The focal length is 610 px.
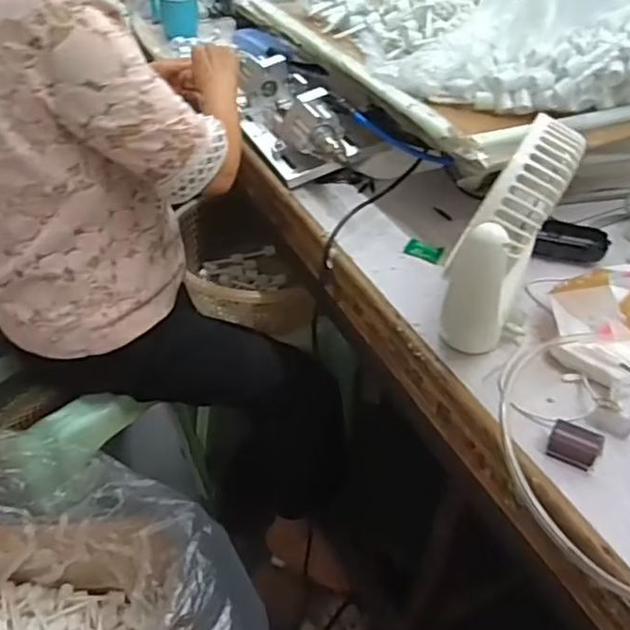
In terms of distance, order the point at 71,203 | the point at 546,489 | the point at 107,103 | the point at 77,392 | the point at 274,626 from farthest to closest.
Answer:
the point at 274,626
the point at 77,392
the point at 71,203
the point at 107,103
the point at 546,489

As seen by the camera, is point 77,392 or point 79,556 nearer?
point 79,556

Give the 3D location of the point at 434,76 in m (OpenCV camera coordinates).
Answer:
(0.145, -0.290, 0.741)

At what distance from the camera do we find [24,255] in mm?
733

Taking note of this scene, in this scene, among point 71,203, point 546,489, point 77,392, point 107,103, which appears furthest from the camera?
point 77,392

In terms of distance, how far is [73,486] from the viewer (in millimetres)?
805

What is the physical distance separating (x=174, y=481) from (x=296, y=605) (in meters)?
0.443

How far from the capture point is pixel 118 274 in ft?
2.605

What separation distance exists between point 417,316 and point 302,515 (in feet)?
1.761

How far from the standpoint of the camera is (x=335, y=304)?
750 millimetres

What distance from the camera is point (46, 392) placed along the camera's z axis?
88.2 centimetres

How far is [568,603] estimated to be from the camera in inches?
19.76

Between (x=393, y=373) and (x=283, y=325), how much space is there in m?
0.378

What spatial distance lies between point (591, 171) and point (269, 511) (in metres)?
0.757

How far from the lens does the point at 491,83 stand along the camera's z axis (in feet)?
2.415

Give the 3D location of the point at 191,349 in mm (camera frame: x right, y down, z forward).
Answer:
(-189, 52, 938)

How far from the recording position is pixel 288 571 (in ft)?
3.545

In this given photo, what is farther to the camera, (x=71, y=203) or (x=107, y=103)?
(x=71, y=203)

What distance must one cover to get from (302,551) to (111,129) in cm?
76.8

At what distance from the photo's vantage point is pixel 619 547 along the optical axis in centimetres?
48.2

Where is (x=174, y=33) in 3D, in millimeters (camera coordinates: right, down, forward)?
(-300, -600, 1268)

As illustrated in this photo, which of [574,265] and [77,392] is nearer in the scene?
[574,265]

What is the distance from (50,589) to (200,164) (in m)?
0.623
